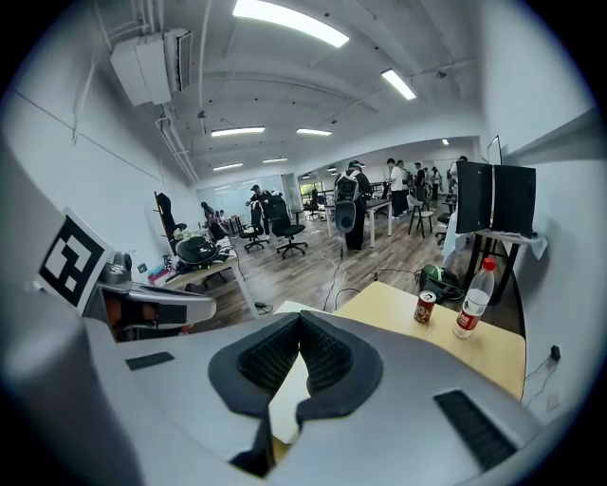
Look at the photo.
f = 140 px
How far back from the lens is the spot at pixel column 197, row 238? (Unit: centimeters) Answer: 107.4 centimeters
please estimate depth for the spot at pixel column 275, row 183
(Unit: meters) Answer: 5.787 meters
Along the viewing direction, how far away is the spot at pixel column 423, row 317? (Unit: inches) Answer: 12.4 inches
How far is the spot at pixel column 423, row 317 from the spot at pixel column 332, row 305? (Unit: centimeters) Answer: 117.1 centimeters
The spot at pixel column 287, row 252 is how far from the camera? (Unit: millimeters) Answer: 2994 millimeters
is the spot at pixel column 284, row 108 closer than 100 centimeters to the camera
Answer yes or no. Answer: no
